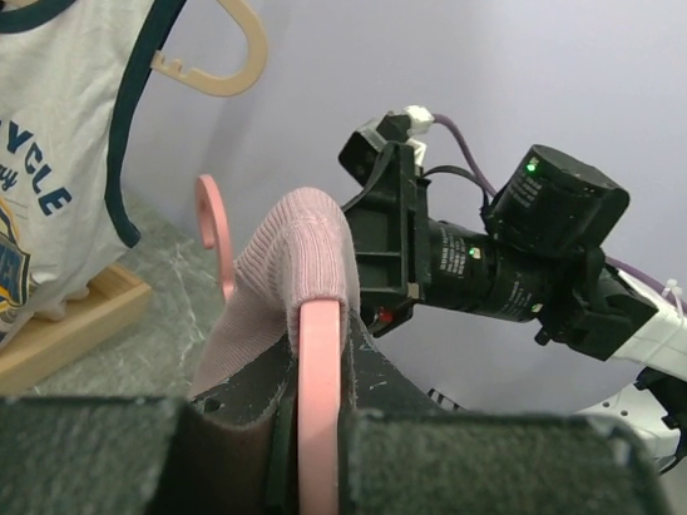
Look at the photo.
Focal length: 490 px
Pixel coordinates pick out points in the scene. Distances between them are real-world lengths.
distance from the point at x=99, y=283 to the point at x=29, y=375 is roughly 17 centimetres
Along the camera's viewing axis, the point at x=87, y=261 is 49 centimetres out.
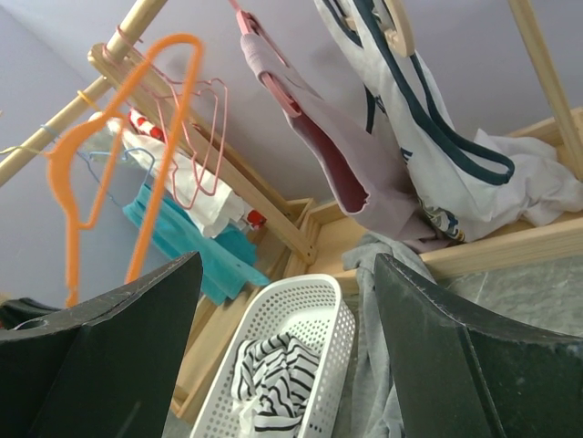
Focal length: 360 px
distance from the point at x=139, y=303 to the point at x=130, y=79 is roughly 59 centimetres
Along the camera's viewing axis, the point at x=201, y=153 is 65 centimetres out.
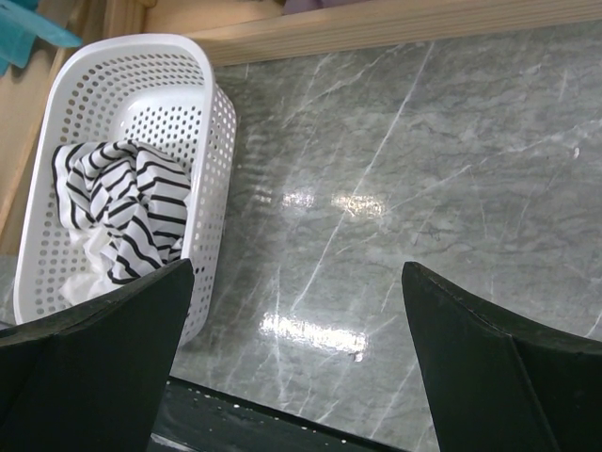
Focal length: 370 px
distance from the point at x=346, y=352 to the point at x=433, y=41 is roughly 32 centimetres
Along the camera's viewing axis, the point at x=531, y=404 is 6 centimetres out.
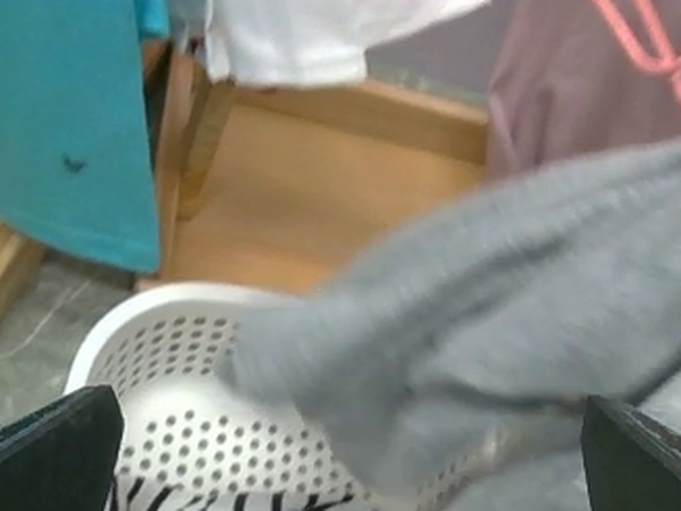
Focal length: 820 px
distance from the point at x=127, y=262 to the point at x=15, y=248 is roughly 7 centimetres
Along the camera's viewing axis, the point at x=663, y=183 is 19 centimetres out.
